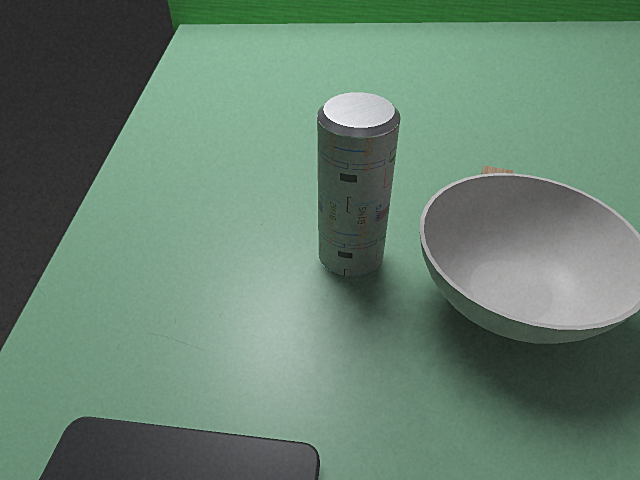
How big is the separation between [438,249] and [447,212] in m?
0.032

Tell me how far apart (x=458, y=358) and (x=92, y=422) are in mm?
235

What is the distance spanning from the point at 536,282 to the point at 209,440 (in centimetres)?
26.2

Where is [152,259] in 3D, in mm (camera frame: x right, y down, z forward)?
(-138, 16, 397)

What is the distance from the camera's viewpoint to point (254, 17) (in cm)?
77.0

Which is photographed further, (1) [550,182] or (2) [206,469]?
(1) [550,182]

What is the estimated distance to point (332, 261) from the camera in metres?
0.372

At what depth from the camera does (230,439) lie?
0.281 metres

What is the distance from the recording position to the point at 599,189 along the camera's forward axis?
1.515ft

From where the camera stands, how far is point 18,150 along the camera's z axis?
2211 millimetres

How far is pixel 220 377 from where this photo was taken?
12.56 inches

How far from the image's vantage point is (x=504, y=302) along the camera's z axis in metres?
0.358

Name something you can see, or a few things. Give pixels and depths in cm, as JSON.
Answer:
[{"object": "bowl", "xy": [531, 257], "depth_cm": 38.9}]

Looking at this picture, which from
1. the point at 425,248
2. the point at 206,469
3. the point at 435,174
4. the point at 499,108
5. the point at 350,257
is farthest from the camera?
the point at 499,108

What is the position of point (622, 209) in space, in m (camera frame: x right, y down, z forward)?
(0.276, -0.028, 0.440)

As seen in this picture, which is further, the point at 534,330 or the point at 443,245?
the point at 443,245

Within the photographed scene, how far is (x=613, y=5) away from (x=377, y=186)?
2.288 feet

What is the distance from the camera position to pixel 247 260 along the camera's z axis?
39.6cm
